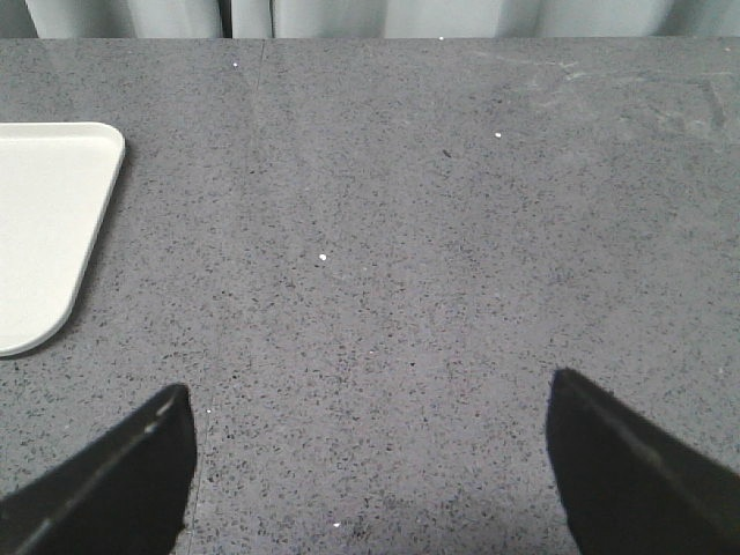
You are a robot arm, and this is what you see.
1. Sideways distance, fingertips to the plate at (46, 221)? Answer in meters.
0.234 m left
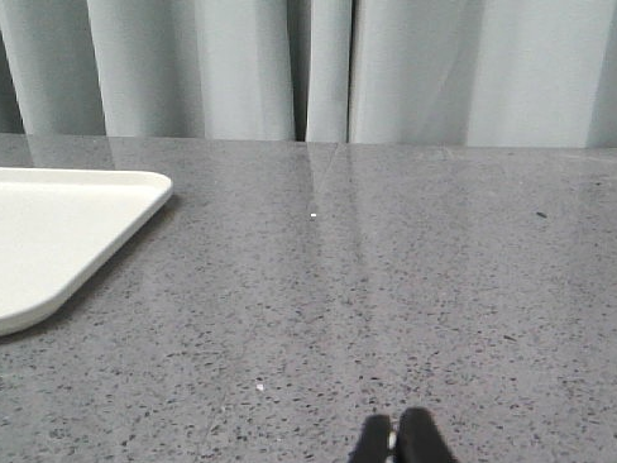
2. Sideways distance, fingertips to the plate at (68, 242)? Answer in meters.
0.198 m left
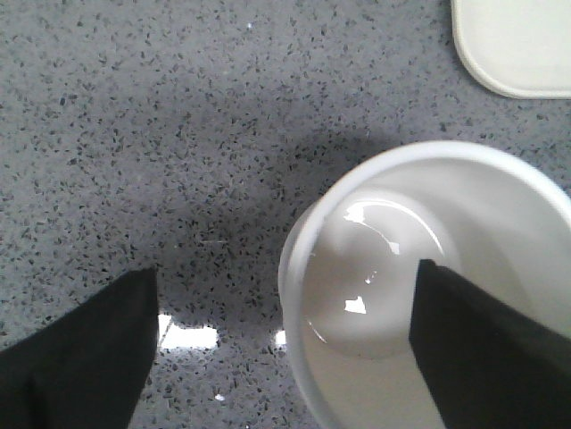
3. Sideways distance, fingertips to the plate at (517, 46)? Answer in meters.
0.117 m right
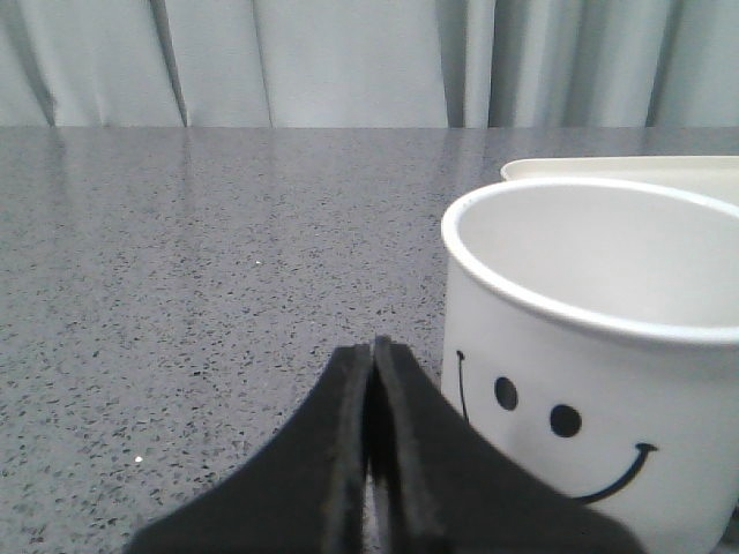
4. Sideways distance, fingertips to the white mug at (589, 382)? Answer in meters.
0.047 m right
